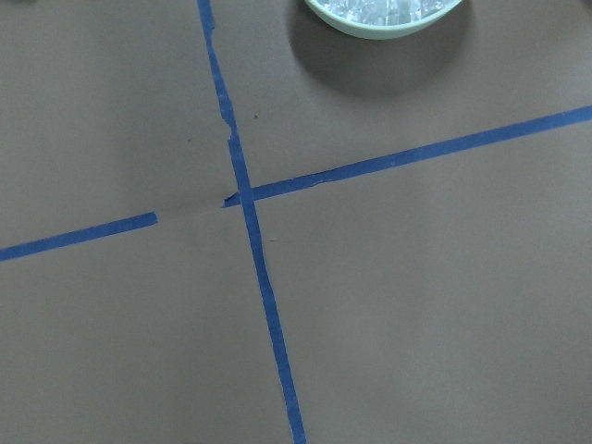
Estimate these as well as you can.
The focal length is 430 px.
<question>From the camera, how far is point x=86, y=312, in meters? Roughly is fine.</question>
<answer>approximately 0.34 meters</answer>
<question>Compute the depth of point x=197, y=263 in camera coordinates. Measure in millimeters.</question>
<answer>approximately 330 millimeters</answer>
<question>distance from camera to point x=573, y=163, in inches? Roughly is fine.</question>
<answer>approximately 12 inches</answer>
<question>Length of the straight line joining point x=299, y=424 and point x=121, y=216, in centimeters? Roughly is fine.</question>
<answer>approximately 21 centimeters</answer>
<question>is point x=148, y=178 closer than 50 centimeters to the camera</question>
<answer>yes</answer>
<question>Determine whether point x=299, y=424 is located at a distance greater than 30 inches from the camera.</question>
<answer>no</answer>
